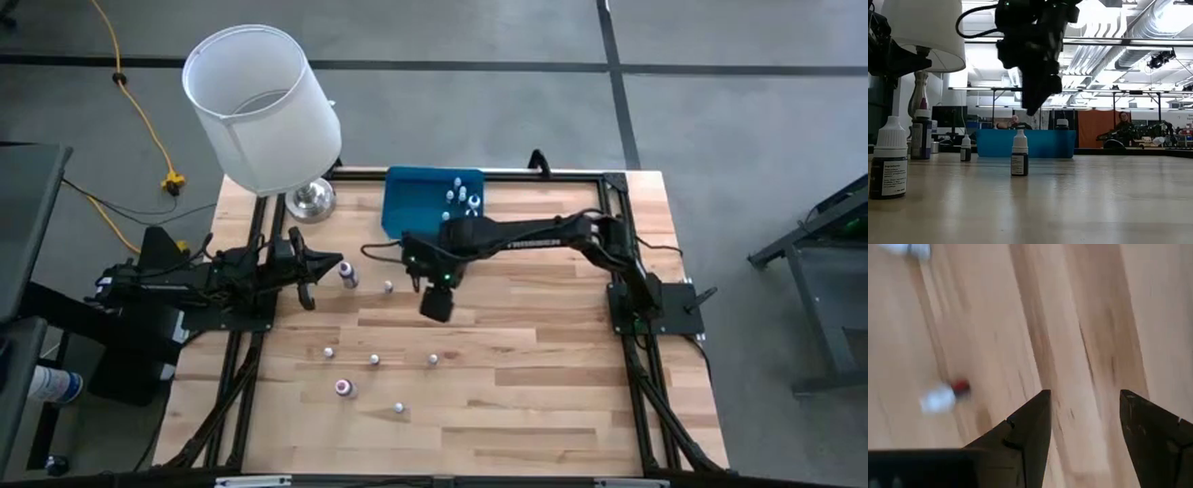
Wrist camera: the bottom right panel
How far from the tips of my gripper is the blurred red-bodied bottle near column 943, row 395?
(A) 137 millimetres
(B) 198 millimetres
Answer:
(A)
